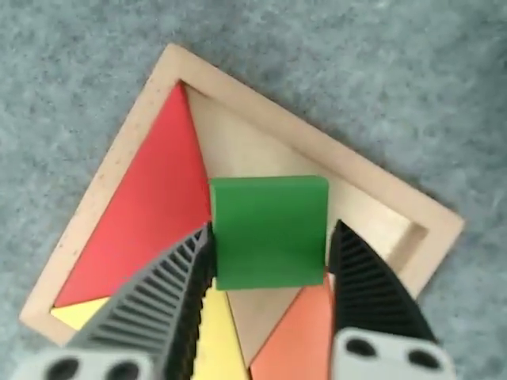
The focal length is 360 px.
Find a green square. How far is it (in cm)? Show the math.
Position in the image: (270, 219)
Edges: (213, 234), (325, 231)
Size in pixels = √((325 - 213)² + (234 - 231)²) = 112 px
Actual size ≈ 3.7 cm
Distance = focal length · actual size / size in pixels = 360 · 3.7 / 112 = 11.9 cm
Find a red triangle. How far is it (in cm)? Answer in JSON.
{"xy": [159, 203], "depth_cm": 13.2}
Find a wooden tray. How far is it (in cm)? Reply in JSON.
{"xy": [249, 136], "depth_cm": 13.4}
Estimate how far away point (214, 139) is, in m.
0.14
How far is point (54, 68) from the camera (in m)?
0.14
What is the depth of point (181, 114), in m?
0.13
